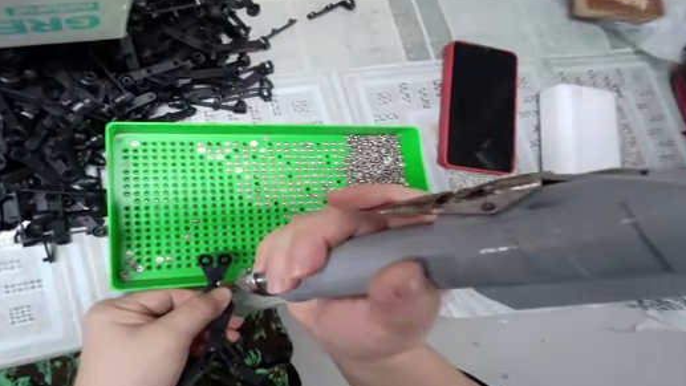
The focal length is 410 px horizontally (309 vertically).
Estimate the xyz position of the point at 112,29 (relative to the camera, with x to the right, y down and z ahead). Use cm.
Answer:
(-10.8, -10.5, 17.2)

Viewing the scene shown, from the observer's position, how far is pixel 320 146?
1.139 feet

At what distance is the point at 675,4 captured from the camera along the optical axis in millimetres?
530

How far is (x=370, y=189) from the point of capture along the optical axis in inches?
6.94

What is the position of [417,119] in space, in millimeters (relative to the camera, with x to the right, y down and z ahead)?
(64, -90, 410)

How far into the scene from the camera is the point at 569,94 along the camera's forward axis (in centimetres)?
46.1

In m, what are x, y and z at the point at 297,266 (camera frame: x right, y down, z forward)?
(-0.020, 0.041, 0.179)

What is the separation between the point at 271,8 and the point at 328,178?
0.205 m

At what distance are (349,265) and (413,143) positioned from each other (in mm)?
214

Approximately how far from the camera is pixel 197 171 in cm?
29.5

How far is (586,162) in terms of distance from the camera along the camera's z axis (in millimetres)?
453

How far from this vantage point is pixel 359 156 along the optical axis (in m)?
0.362

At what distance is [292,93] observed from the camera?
0.353 meters

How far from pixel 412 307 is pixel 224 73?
10.06 inches

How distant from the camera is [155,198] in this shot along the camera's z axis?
0.277m
